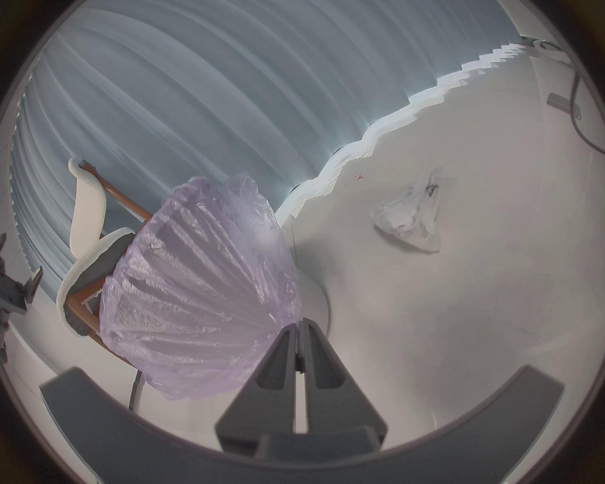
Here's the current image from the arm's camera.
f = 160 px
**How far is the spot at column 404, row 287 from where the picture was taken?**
177 mm

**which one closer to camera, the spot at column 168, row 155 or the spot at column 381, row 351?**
the spot at column 381, row 351

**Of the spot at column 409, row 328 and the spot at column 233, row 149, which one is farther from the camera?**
the spot at column 233, row 149

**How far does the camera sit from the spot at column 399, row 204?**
180 mm

